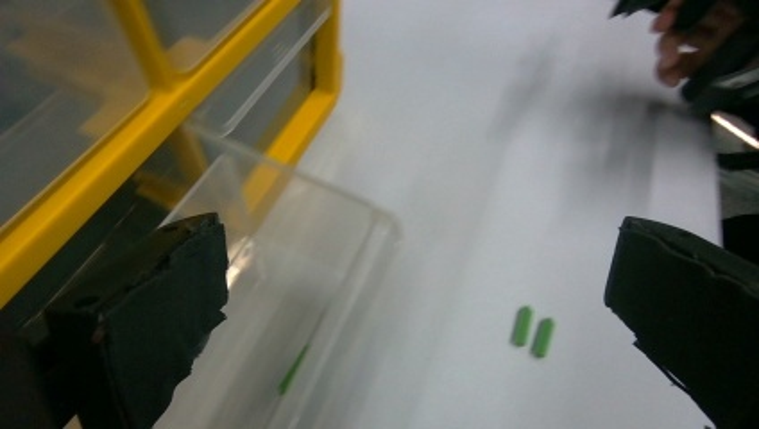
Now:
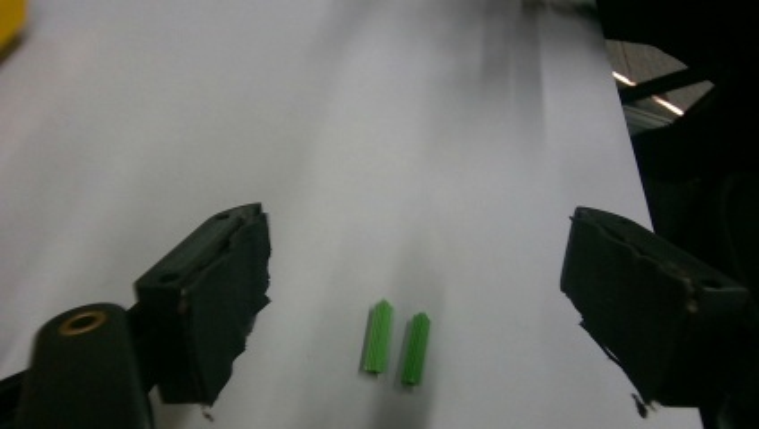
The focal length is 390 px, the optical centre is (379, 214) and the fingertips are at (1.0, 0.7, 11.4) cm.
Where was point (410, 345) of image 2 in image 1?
[542, 335]
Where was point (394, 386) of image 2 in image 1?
[530, 356]
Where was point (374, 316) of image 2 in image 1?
[520, 313]
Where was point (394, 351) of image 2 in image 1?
[531, 336]
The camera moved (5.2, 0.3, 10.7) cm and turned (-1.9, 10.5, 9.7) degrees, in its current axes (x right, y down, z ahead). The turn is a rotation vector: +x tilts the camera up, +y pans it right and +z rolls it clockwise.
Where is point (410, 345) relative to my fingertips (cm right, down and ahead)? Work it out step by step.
Same point in image 1: (542, 335)
Lens distortion: small
With the camera's turn undone = (542, 335) rotated by (1.9, -10.5, -9.7) degrees = (478, 293)
Disparity in x = 478 - 410 = 68 px
Pixels from centre = 478 - 379 = 99 px
Depth = (focal length * move right - pixels from centre * move ahead) / disparity = (390 * 5.2 - 99 * 10.7) / 68 = (2028 - 1059.3) / 68 = 968.7 / 68 = 14.2 cm
Right of the camera = (x - centre x) * depth / focal length = (410 - 379) * 14.2 / 390 = 1.1 cm
Down from the camera = (y - centre y) * depth / focal length = (345 - 214) * 14.2 / 390 = 4.8 cm
Offset = (right, down, depth) - fingertips = (1.1, 4.8, 14.2) - (1.0, 0.7, 11.4) = (0.1, 4.1, 2.8) cm
Would the fingertips close on that exact spot? no
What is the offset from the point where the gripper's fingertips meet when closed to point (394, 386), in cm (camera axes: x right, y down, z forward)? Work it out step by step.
Same point in image 1: (530, 356)
Lens distortion: small
With the camera's turn undone = (530, 356) rotated by (1.9, -10.5, -9.7) degrees = (471, 314)
Disparity in x = 471 - 394 = 77 px
Pixels from centre = 471 - 379 = 92 px
Depth = (focal length * move right - pixels from centre * move ahead) / disparity = (390 * 5.2 - 92 * 10.7) / 77 = (2028 - 984.4) / 77 = 1043.6 / 77 = 13.6 cm
Right of the camera = (x - centre x) * depth / focal length = (394 - 379) * 13.6 / 390 = 0.5 cm
Down from the camera = (y - centre y) * depth / focal length = (386 - 214) * 13.6 / 390 = 6.0 cm
Offset = (right, down, depth) - fingertips = (0.5, 6.0, 13.6) - (1.0, 0.7, 11.4) = (-0.5, 5.3, 2.2) cm
Would the fingertips close on that exact spot? no
